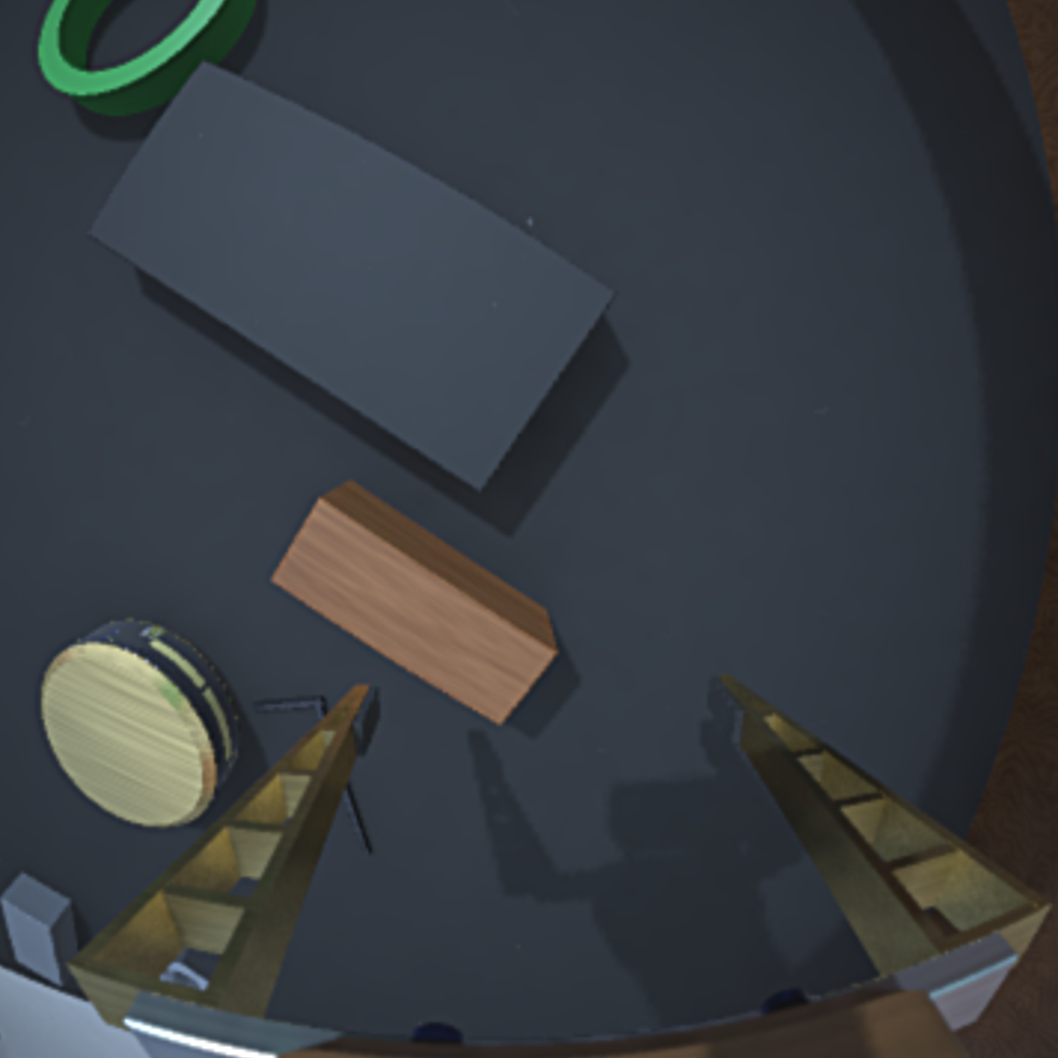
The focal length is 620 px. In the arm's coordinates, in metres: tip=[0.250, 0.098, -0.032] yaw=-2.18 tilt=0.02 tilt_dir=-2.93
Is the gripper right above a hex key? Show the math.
Hex key: pixel (319, 708)
Going straight down, the gripper lands at: (536, 646)
Gap right in the image ≈ -0.083 m
Gap up in the image ≈ -0.042 m
Image right, in the arm's axes = (cos(yaw), sin(yaw)) = (cos(-2.18), sin(-2.18)) = (-0.572, -0.820)
Image up, in the arm's axes = (-sin(yaw), cos(yaw)) = (0.820, -0.572)
Move = gap right × image right + gap up × image up = -0.083 × (-0.572, -0.820) + (-0.042) × (0.820, -0.572) = (0.013, 0.092) m
Target = tip + move = (0.250, 0.098) + (0.013, 0.092) = (0.263, 0.190) m
Distance to move = √(0.013² + 0.092²) = 0.093 m
Lined up (within 0.02 m)? 0.093 ≥ 0.02, so no
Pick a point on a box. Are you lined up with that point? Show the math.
Box: pixel (352, 268)
Going straight down, the gripper lands at: (536, 646)
Gap right in the image ≈ -0.053 m
Gap up in the image ≈ 0.115 m
Image right, in the arm's axes = (cos(yaw), sin(yaw)) = (cos(-2.18), sin(-2.18)) = (-0.572, -0.820)
Image up, in the arm's axes = (-sin(yaw), cos(yaw)) = (0.820, -0.572)
Move = gap right × image right + gap up × image up = -0.053 × (-0.572, -0.820) + 0.115 × (0.820, -0.572) = (0.125, -0.022) m
Target = tip + move = (0.250, 0.098) + (0.125, -0.022) = (0.375, 0.076) m
Distance to move = √(0.125² + (-0.022)²) = 0.127 m
Lined up (within 0.02 m)? 0.127 ≥ 0.02, so no
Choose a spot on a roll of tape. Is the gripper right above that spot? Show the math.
Roll of tape: pixel (173, 54)
Going straight down, the gripper lands at: (536, 646)
Gap right in the image ≈ -0.127 m
Gap up in the image ≈ 0.212 m
Image right, in the arm's axes = (cos(yaw), sin(yaw)) = (cos(-2.18), sin(-2.18)) = (-0.572, -0.820)
Image up, in the arm's axes = (-sin(yaw), cos(yaw)) = (0.820, -0.572)
Move = gap right × image right + gap up × image up = -0.127 × (-0.572, -0.820) + 0.212 × (0.820, -0.572) = (0.246, -0.017) m
Target = tip + move = (0.250, 0.098) + (0.246, -0.017) = (0.496, 0.081) m
Distance to move = √(0.246² + (-0.017)²) = 0.247 m
Lined up (within 0.02 m)? 0.247 ≥ 0.02, so no
